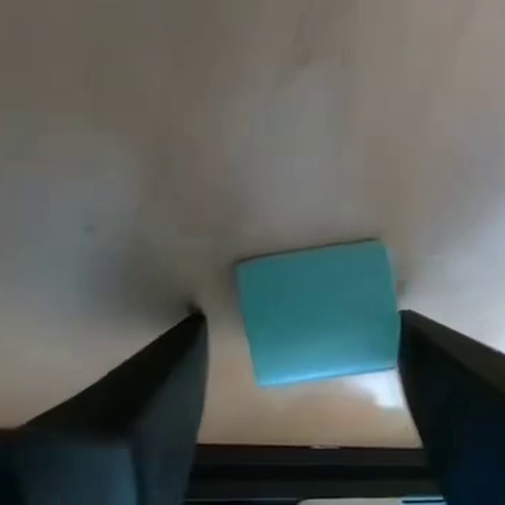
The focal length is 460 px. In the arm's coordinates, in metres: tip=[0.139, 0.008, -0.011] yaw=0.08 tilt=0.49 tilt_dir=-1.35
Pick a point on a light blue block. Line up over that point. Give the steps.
Light blue block: pixel (314, 312)
Spot straight below the gripper: (295, 323)
Error right in the image ≈ 0.002 m
Error up in the image ≈ 0.019 m
Image right, in the arm's axes = (cos(yaw), sin(yaw)) = (cos(0.08), sin(0.08)) = (0.997, 0.080)
Image up, in the arm's axes = (-sin(yaw), cos(yaw)) = (-0.080, 0.997)
Move = error right * image right + error up * image up = 0.002 * (0.997, 0.080) + 0.019 * (-0.080, 0.997) = (0.000, 0.019) m
New position = tip + move = (0.139, 0.008) + (0.000, 0.019) = (0.139, 0.027) m
Length of the move = sqrt(0.000^2 + 0.019^2) = 0.019 m
Lined up to begin with (within 0.02 m)? 0.019 < 0.02, so yes
